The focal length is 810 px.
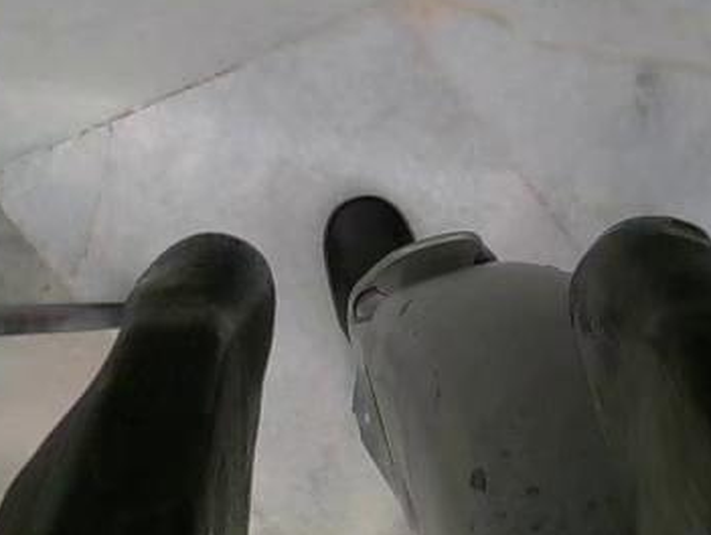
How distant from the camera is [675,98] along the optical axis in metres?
0.586

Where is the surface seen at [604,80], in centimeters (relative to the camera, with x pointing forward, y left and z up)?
(58.3, -18.3, 13.7)

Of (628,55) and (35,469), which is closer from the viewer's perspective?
(35,469)

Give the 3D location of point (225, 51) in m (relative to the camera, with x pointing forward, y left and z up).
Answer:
(0.572, 0.092, 0.155)

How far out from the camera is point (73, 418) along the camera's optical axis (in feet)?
0.231

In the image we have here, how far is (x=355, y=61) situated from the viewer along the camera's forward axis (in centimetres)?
57.6

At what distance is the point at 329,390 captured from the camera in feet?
1.969

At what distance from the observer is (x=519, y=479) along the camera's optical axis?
114 mm

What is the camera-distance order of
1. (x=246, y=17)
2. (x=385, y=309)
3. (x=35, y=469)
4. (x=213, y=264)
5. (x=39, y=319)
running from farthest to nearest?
(x=246, y=17) → (x=39, y=319) → (x=385, y=309) → (x=213, y=264) → (x=35, y=469)

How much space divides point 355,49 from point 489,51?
9.7 centimetres

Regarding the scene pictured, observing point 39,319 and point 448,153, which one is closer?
point 39,319

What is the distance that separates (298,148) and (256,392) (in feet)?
1.628

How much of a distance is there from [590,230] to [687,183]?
0.264 ft

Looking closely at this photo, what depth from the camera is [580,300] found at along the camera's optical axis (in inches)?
3.86

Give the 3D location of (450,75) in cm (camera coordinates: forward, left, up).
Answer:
(57.9, -6.9, 13.9)

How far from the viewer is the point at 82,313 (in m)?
0.504

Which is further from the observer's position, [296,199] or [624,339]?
[296,199]

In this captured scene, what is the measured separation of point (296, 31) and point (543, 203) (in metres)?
0.219

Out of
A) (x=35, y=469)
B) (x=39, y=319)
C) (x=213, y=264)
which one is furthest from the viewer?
(x=39, y=319)

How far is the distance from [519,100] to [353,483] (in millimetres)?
309

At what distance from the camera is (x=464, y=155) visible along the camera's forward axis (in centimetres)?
58.5

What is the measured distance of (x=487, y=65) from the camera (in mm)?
579

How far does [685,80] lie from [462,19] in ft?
0.561
